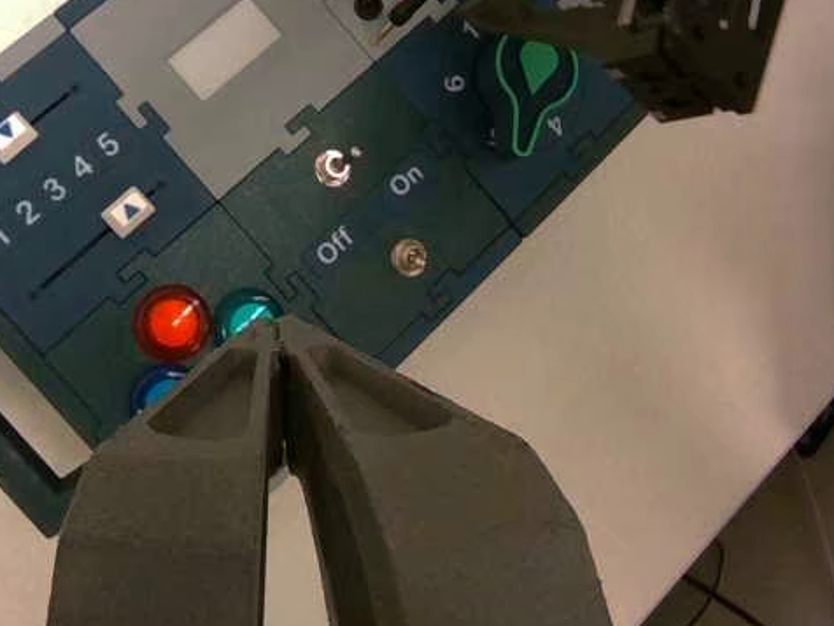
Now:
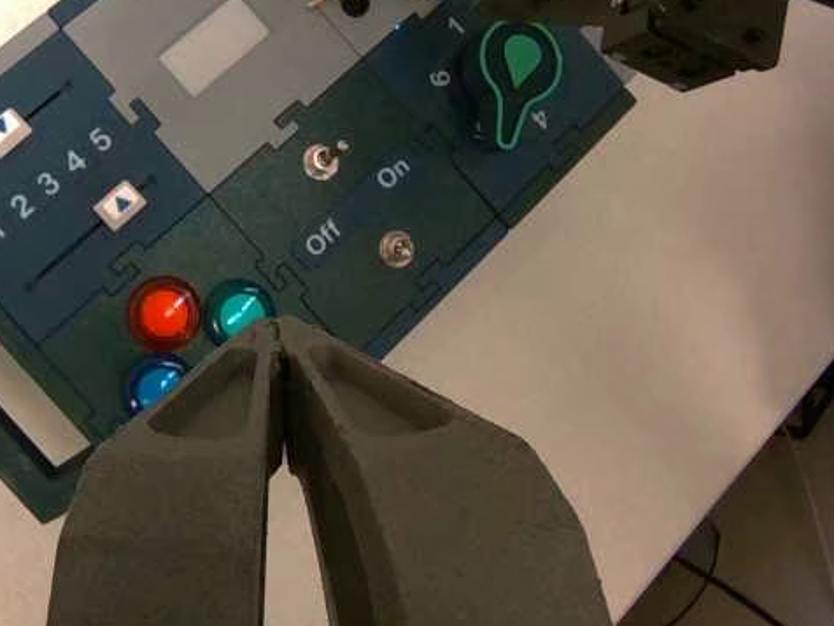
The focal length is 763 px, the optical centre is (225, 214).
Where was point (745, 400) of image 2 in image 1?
[758, 417]
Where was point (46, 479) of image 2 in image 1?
[50, 490]
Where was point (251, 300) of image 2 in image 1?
[261, 309]
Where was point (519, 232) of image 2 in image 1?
[530, 241]
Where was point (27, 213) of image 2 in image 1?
[32, 219]
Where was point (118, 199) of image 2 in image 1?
[126, 205]
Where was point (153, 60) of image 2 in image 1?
[162, 63]
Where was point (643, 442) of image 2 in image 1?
[655, 456]
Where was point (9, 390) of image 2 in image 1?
[10, 398]
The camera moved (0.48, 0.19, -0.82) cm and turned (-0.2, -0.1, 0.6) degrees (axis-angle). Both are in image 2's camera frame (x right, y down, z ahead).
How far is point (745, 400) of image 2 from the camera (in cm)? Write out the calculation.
Same point in image 1: (758, 417)
Lens distortion: small
With the camera's turn undone = (758, 417) rotated by (0.2, 0.1, -0.6) degrees = (762, 409)
Shift in x = 762 - 745 = 17 px
Pixels from centre = 762 - 225 = 537 px
Depth = (focal length * move right - pixels from centre * move ahead) / shift = (763 * 0.48 - 537 * (-0.82)) / 17 = (366.24 - (-440.34)) / 17 = 806.58 / 17 = 47.4 cm
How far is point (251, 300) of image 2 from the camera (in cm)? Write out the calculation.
Same point in image 1: (261, 309)
Lens distortion: small
With the camera's turn undone = (261, 309) rotated by (0.2, 0.1, -0.6) degrees = (263, 306)
Shift in x = 263 - 251 = 12 px
Pixels from centre = 263 - 225 = 38 px
Depth = (focal length * move right - pixels from centre * move ahead) / shift = (763 * 0.48 - 38 * (-0.82)) / 12 = (366.24 - (-31.16)) / 12 = 397.4 / 12 = 33.1 cm
